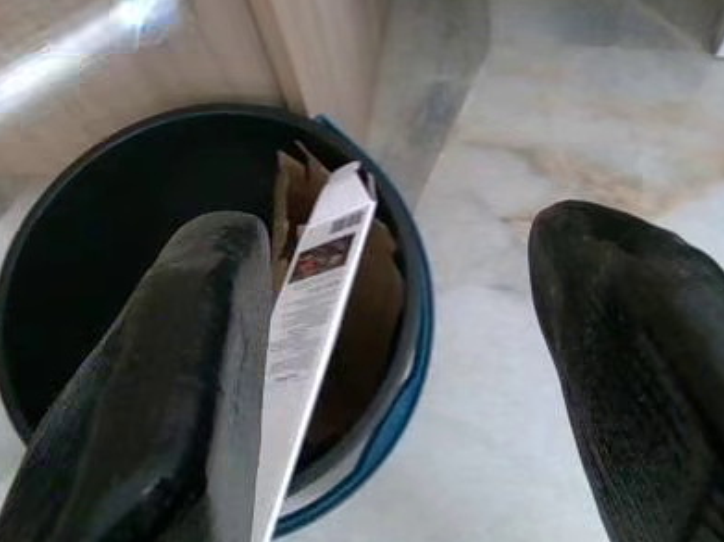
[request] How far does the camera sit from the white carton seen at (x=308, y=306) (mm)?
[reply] 368 mm
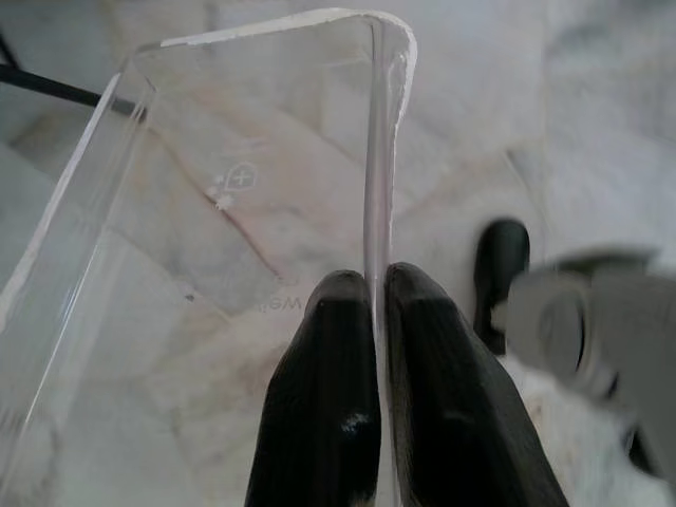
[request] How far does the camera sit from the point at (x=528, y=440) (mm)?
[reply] 59 mm
